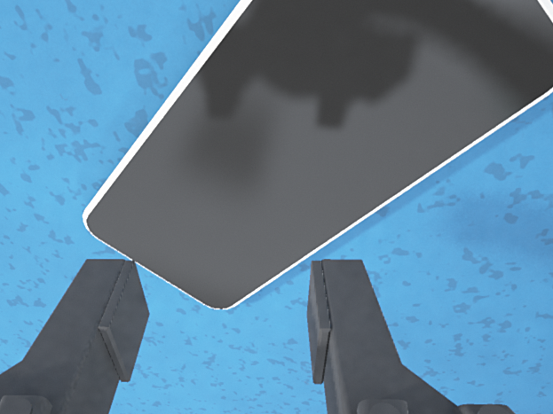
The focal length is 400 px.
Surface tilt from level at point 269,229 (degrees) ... 0
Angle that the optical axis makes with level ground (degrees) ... 52
